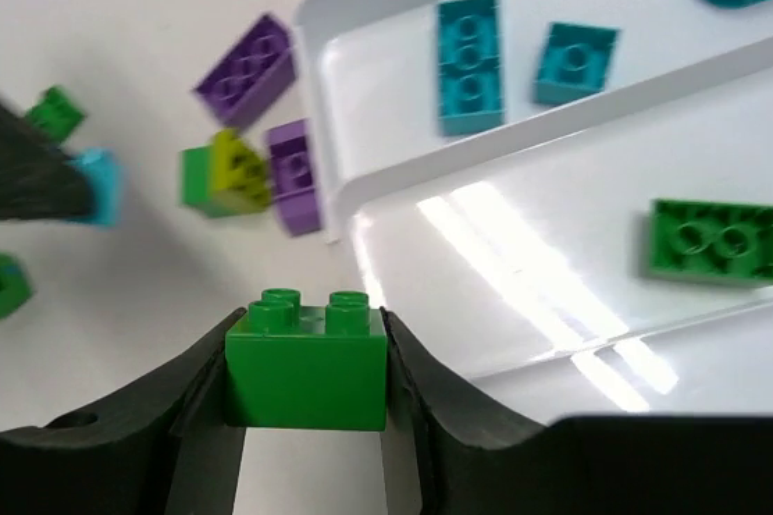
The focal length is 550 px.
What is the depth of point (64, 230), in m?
0.35
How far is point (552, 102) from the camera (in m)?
0.27
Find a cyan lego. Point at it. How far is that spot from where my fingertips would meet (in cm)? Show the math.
Where the fingertips would meet: pixel (315, 323), depth: about 14.9 cm
Cyan lego: pixel (577, 56), depth: about 25.7 cm
Forward = object depth - fingertip depth = 25.7 - 14.9 = 10.8 cm
Right of the fingertips: about 12.0 cm
Down from the fingertips: about -11.5 cm
Straight-line distance = sqrt(forward^2 + right^2 + down^2) = sqrt(10.8^2 + 12.0^2 + (-11.5)^2) = 19.8 cm
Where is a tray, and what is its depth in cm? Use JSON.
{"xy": [499, 237], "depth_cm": 26.9}
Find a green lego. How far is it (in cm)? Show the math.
Position in the image: (305, 365)
Edges: (225, 357), (385, 361)
Apparent size = sqrt((385 - 225)^2 + (361 - 357)^2) = 160 px
Physical size: about 3.3 cm
Depth = focal length * physical size / apparent size = 550 * 3.3 / 160 = 11.3 cm
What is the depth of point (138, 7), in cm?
36.7
